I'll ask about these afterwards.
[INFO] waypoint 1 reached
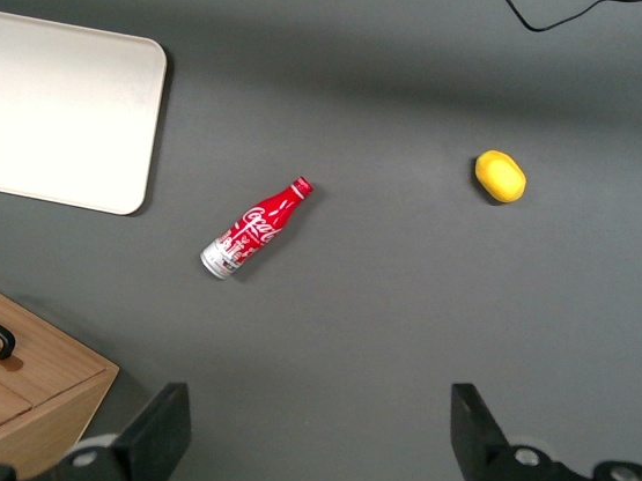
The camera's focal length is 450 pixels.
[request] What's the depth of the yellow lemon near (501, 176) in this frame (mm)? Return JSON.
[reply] {"answer_mm": 627}
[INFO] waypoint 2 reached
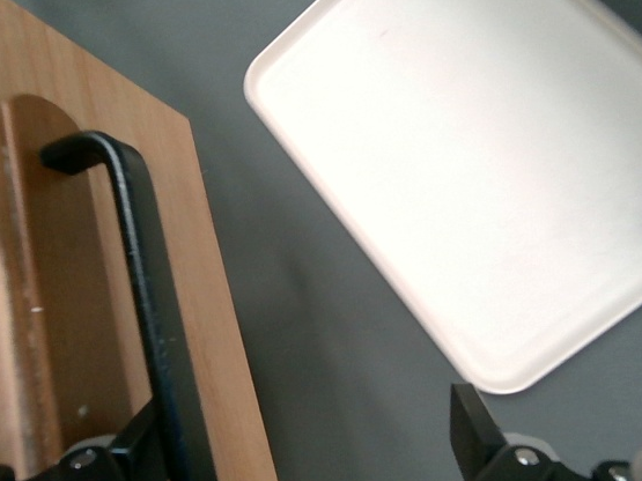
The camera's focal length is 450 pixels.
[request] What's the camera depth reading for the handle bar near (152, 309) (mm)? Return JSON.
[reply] {"answer_mm": 131}
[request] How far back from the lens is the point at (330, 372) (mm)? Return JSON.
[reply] {"answer_mm": 394}
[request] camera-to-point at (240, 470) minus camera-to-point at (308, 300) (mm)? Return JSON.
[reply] {"answer_mm": -197}
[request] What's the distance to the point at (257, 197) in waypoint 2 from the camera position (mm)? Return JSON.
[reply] {"answer_mm": 433}
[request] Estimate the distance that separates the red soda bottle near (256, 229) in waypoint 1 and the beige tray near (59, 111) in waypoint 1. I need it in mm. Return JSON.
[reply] {"answer_mm": 363}
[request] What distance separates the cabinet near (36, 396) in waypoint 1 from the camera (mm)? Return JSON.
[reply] {"answer_mm": 572}
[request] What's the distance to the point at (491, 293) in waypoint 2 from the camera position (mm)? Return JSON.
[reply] {"answer_mm": 356}
